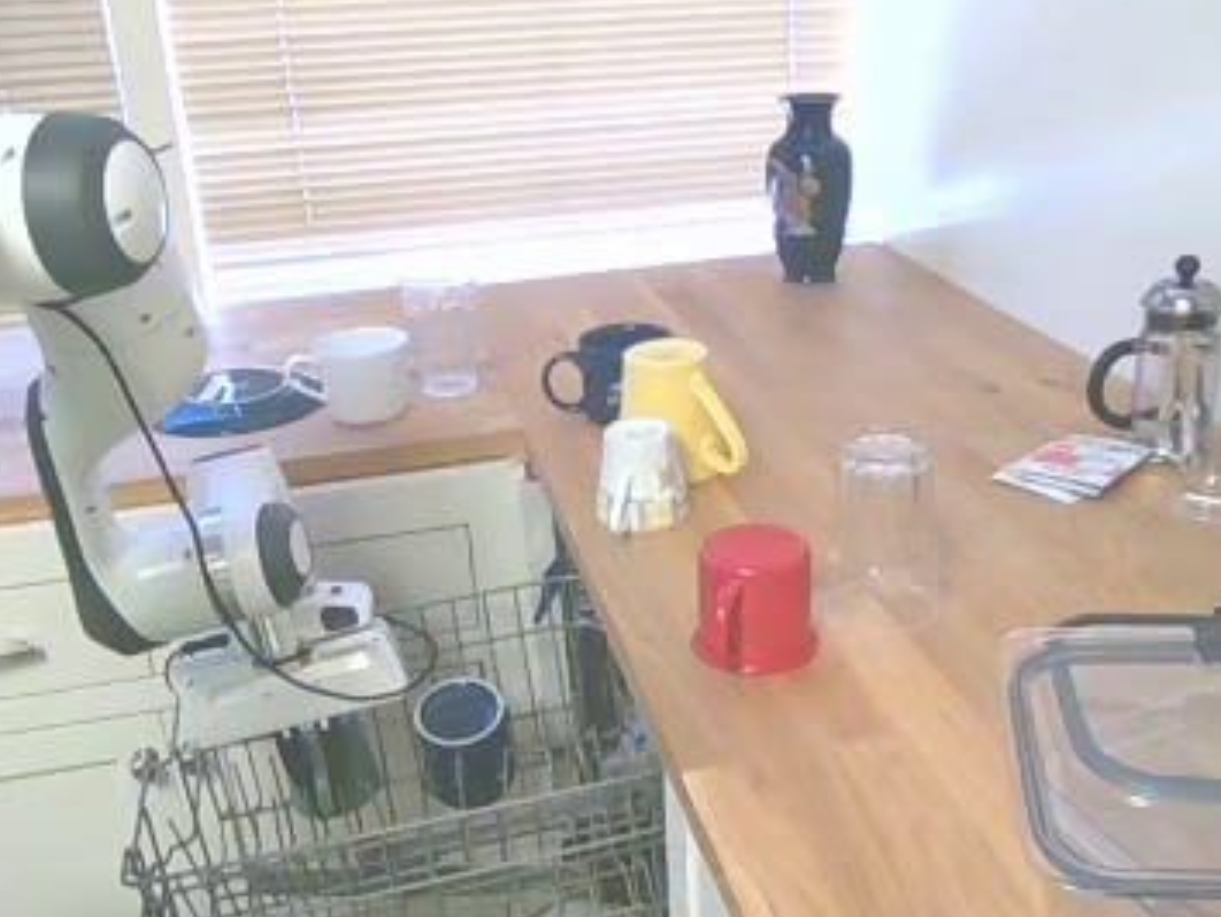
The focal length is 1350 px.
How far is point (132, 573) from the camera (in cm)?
103.6
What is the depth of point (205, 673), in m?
1.180
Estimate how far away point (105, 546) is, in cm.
101.4
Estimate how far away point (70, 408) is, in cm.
91.7
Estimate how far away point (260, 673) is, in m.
1.190
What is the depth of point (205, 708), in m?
1.187
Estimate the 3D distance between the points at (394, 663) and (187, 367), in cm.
38.5
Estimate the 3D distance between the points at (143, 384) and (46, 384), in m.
0.082
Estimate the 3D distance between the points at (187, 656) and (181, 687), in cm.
2.8
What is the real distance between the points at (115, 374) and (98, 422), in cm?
4.9
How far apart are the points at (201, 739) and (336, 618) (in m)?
0.166
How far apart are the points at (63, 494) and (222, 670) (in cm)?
27.0
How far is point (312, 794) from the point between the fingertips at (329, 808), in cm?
2.7
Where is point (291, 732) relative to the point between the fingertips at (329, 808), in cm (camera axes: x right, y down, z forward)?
-2.7, -7.6, -3.2
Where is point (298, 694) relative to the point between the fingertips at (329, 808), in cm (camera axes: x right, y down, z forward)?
-1.8, -11.2, -4.7
